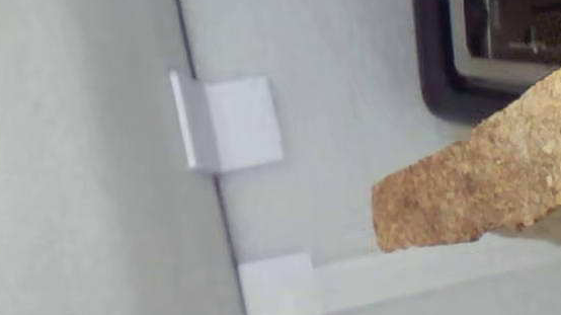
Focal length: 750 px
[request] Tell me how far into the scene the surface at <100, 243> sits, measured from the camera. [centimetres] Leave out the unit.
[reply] 43.7
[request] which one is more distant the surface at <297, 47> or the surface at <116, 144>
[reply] surface at <297, 47>
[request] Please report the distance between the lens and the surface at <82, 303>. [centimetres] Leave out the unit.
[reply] 41.9
